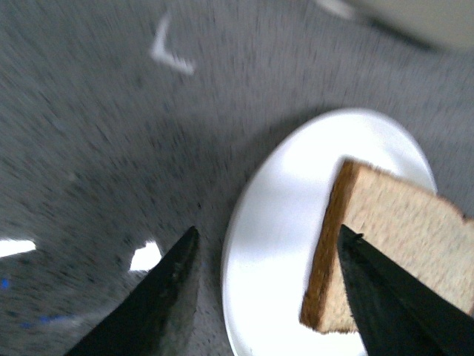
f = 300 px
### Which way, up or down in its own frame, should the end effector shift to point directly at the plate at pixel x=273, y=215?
The gripper should go down.

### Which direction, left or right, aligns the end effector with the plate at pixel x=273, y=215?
I'm going with right.

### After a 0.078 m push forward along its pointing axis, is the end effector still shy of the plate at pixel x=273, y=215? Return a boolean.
False

